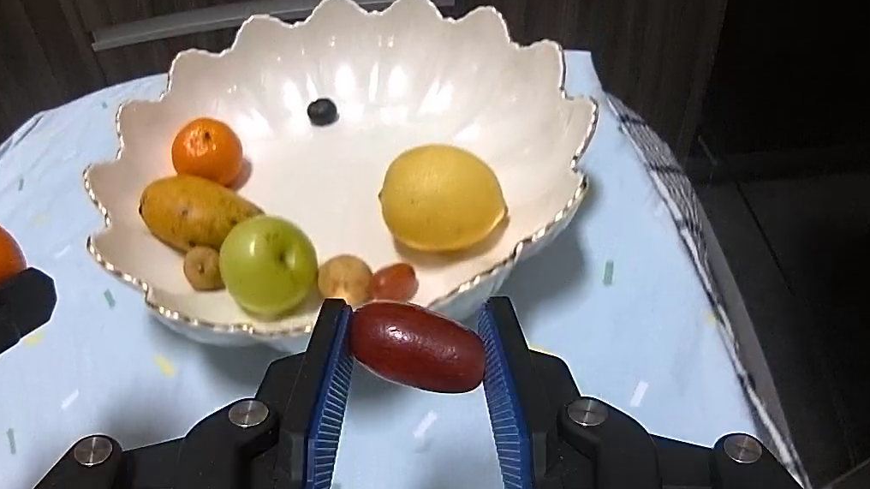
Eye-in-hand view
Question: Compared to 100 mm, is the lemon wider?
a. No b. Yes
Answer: a. No

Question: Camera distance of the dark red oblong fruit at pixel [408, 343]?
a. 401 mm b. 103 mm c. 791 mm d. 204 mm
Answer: b. 103 mm

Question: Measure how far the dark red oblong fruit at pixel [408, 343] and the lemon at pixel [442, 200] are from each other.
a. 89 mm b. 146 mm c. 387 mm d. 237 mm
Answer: b. 146 mm

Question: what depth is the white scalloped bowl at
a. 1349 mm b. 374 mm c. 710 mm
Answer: b. 374 mm

